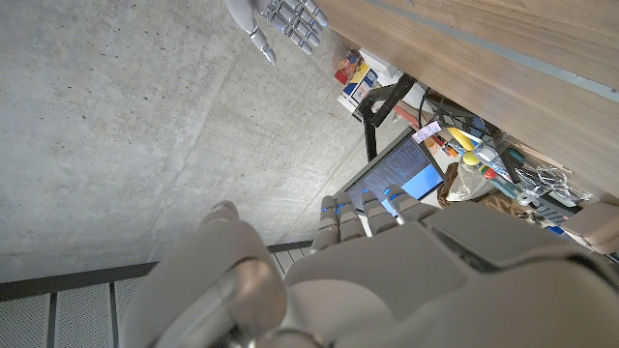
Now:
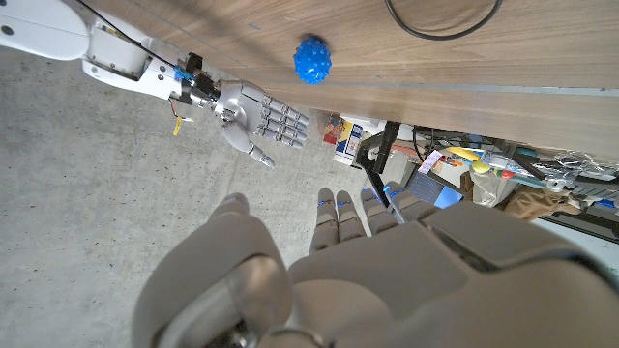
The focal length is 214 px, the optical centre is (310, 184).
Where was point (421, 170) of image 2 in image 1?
[414, 137]
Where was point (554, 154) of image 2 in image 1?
[538, 165]
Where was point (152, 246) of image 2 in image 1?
[130, 115]
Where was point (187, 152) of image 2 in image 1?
[184, 24]
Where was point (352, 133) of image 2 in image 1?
[365, 79]
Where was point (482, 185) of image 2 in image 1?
[463, 178]
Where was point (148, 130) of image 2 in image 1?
out of view
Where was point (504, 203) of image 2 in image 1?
[475, 200]
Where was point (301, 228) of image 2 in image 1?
[285, 158]
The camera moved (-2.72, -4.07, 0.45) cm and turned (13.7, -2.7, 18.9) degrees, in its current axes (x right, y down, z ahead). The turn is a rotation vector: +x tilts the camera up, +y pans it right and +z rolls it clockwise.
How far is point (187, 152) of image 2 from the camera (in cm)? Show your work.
Same point in image 1: (184, 24)
Lens distortion: small, but non-square pixels can throw off triangulation
Depth ≈ 82.1 cm
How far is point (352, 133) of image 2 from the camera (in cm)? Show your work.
Same point in image 1: (365, 79)
Lens distortion: small, but non-square pixels can throw off triangulation
Depth ≈ 110.2 cm
